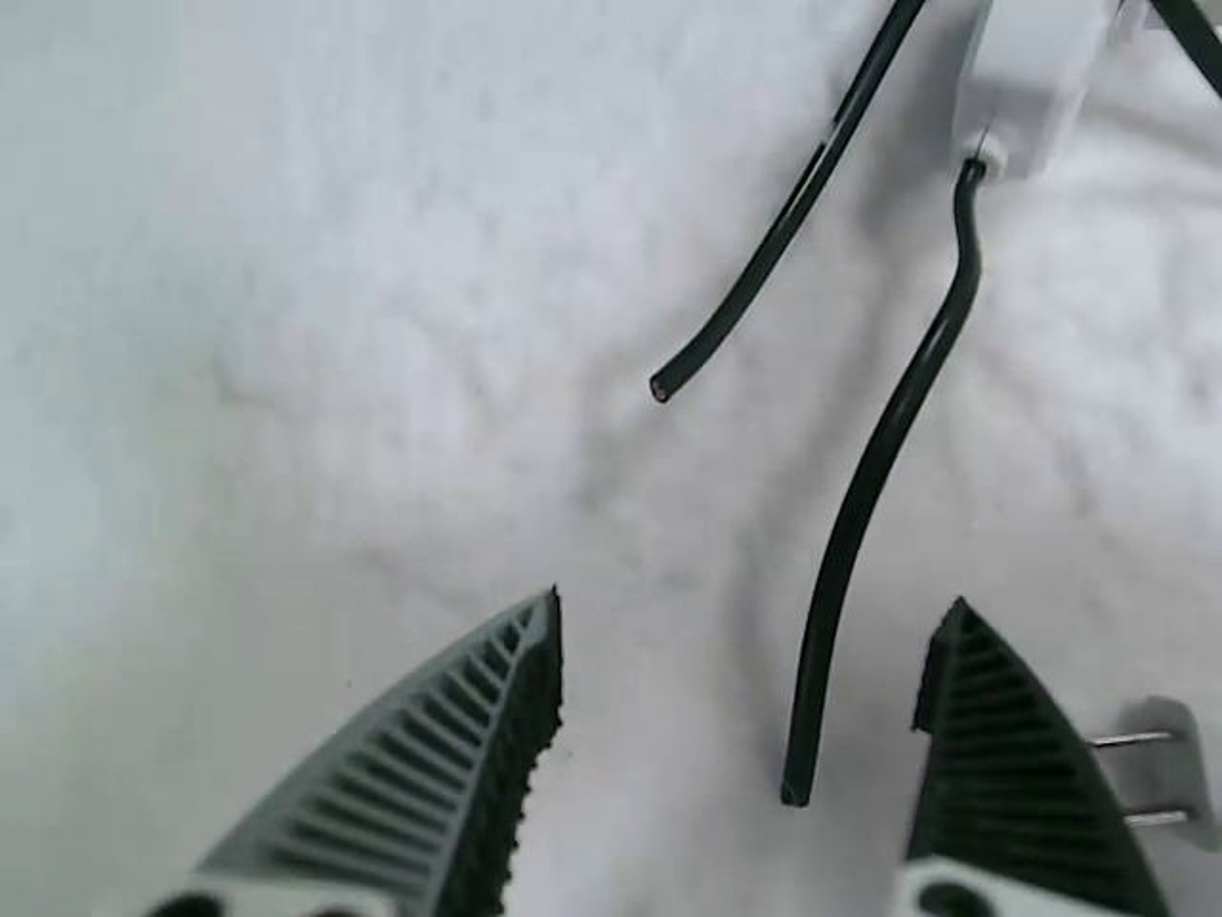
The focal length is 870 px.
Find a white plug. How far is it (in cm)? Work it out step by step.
Position in the image: (1033, 52)
Opposite edges: (964, 63), (1084, 96)
Apparent size = √((1084 - 964)² + (96 - 63)²) = 124 px
Real size ≈ 1.9 cm
Distance = focal length × real size / apparent size = 870 × 1.9 / 124 = 13.3 cm
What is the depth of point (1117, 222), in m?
0.149
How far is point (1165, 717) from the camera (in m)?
0.140
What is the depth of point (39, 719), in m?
0.169
